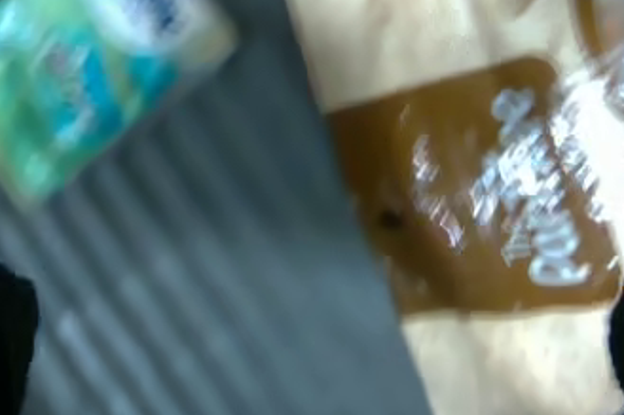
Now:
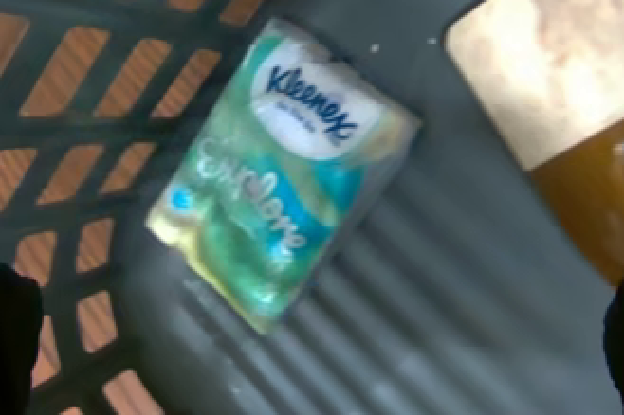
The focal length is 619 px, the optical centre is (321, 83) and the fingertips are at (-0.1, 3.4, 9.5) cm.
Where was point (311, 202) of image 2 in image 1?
[117, 88]
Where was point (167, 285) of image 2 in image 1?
out of view
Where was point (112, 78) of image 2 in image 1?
out of view
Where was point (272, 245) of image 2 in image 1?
[61, 125]
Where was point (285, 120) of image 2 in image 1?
[112, 4]
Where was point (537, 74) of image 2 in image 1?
[357, 29]
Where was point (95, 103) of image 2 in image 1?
out of view
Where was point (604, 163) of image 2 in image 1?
[389, 120]
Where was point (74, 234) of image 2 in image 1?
out of view
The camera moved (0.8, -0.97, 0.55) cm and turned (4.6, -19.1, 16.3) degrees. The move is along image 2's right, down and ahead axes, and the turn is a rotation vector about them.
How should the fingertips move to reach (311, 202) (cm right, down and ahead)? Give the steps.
In image 1: (117, 88)
Lens distortion: small
With the camera's turn undone = (117, 88) rotated by (-4.6, 19.1, -16.3) degrees = (343, 162)
Disparity in y = 162 − 202 = -40 px
Pixels from centre = 162 − 83 = 79 px
Depth = (focal length × move down − pixels from centre × move ahead) / disparity = (619 × (-0.97) − 79 × 0.55) / (-40) = (-600.43 − 43.45) / (-40) = -643.88 / (-40) = 16.1 cm
Right of the camera = (x − centre x) × depth / focal length = (311 − 321) × 16.1 / 619 = -0.3 cm
Down from the camera = (y − centre y) × depth / focal length = (202 − 83) × 16.1 / 619 = 3.1 cm
From the fingertips = (right, down, depth) − fingertips = (-0.3, 3.1, 16.1) − (-0.1, 3.4, 9.5) = (-0.2, -0.3, 6.6) cm
Would closing now pinch that exact spot? no
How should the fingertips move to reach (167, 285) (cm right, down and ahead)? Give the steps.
In image 1: out of view, so can't triangulate
Estimated depth ≈ 21.0 cm
Right of the camera = (x − centre x) × depth / focal length = (167 − 321) × 21.0 / 619 = -5.2 cm
Down from the camera = (y − centre y) × depth / focal length = (285 − 83) × 21.0 / 619 = 6.9 cm
From the fingertips = (right, down, depth) − fingertips = (-5.2, 6.9, 21.0) − (-0.1, 3.4, 9.5) = (-5.1, 3.5, 11.5) cm
Would closing now pinch that exact spot? no
